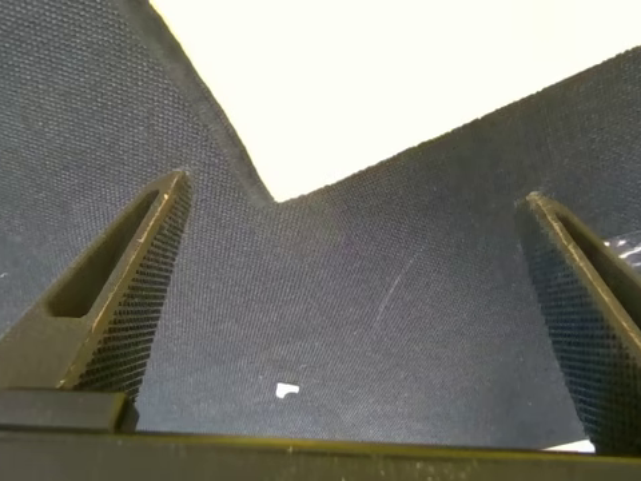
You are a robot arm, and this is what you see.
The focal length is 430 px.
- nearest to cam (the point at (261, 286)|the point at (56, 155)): point at (56, 155)
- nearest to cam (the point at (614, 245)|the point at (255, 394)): point at (614, 245)
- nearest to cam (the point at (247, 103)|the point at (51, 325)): point at (51, 325)
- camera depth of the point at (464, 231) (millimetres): 184
